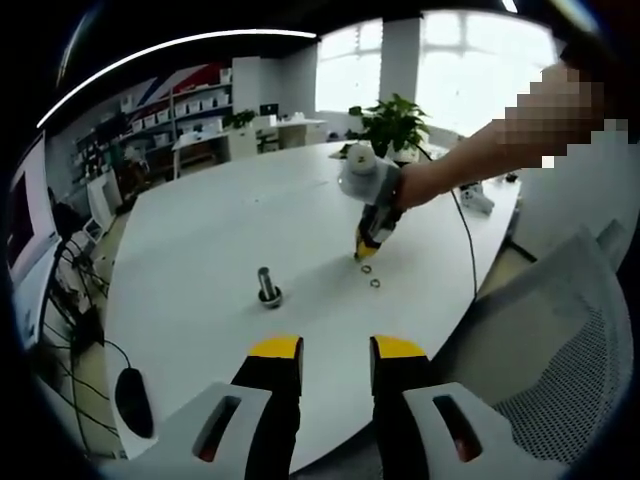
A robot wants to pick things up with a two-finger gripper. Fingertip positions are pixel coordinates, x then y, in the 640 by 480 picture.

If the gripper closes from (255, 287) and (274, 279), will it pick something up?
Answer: Yes

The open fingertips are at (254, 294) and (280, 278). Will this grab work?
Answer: Yes

